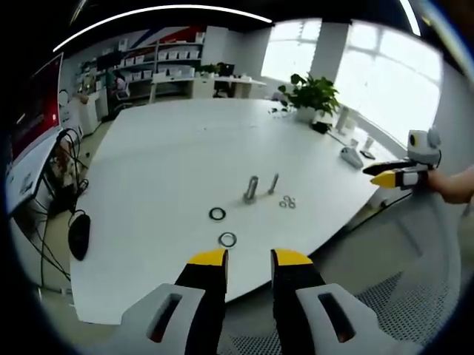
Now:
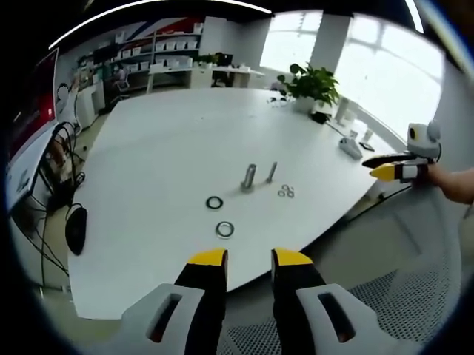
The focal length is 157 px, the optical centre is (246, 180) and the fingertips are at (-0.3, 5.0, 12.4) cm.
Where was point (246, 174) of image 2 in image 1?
[249, 186]
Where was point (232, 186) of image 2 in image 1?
[235, 197]
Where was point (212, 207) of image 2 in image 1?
[215, 218]
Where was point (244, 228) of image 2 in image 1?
[247, 238]
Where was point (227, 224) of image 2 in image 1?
[229, 235]
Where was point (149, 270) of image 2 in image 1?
[152, 277]
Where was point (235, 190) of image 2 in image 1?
[238, 201]
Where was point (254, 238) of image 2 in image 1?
[256, 248]
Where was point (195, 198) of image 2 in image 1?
[198, 209]
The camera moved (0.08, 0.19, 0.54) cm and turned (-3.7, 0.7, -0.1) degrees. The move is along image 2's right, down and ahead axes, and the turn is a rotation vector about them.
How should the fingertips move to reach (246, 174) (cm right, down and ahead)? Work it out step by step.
Same point in image 1: (249, 186)
Lens distortion: small
Without the rotation = (249, 186) rotated by (3.7, -0.7, 0.1) degrees = (247, 176)
Shift in y = 176 - 174 = 2 px, too small to triangulate
Estimated depth ~ 32.8 cm
Right of the camera = (x - centre x) * depth / focal length = (246 - 246) * 32.8 / 157 = 0.0 cm
Down from the camera = (y - centre y) * depth / focal length = (174 - 180) * 32.8 / 157 = -1.3 cm
Offset = (right, down, depth) - fingertips = (0.0, -1.3, 32.8) - (-0.3, 5.0, 12.4) = (0.3, -6.3, 20.4) cm
If I closed now, would that point be between the fingertips? no
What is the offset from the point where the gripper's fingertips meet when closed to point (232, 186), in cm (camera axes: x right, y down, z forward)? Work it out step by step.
Same point in image 1: (235, 197)
Lens distortion: small
Without the rotation = (235, 197) rotated by (3.7, -0.7, 0.1) degrees = (233, 187)
Shift in x = 233 - 232 = 1 px, too small to triangulate
Estimated depth ~ 36.0 cm
Right of the camera = (x - centre x) * depth / focal length = (232 - 246) * 36.0 / 157 = -3.2 cm
Down from the camera = (y - centre y) * depth / focal length = (186 - 180) * 36.0 / 157 = 1.4 cm
Offset = (right, down, depth) - fingertips = (-3.2, 1.4, 36.0) - (-0.3, 5.0, 12.4) = (-2.9, -3.6, 23.6) cm
If I closed now, would that point be between the fingertips? no
